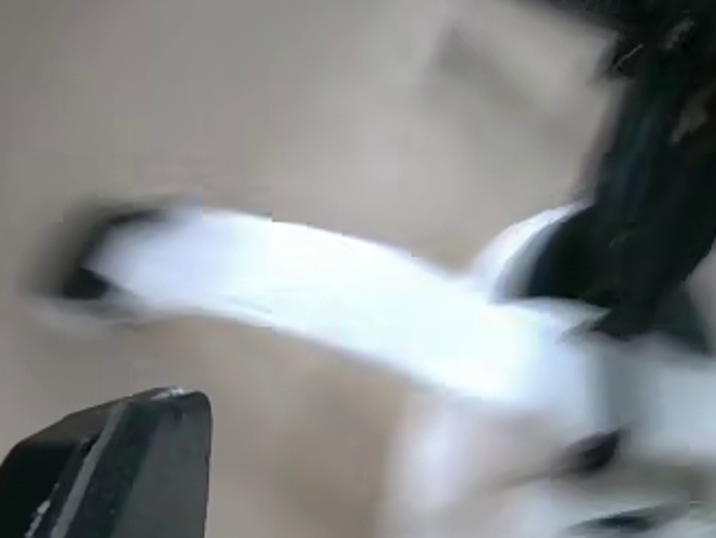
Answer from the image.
point (x=623, y=31)/point (x=48, y=508) farther from lens: point (x=623, y=31)
depth order point (x=96, y=530) vs point (x=649, y=27) - farther: point (x=649, y=27)
line length point (x=623, y=31) to point (x=582, y=9): 13 mm
point (x=582, y=9) depth value: 182 mm
point (x=96, y=530) ↔ point (x=48, y=508) distance: 4 mm
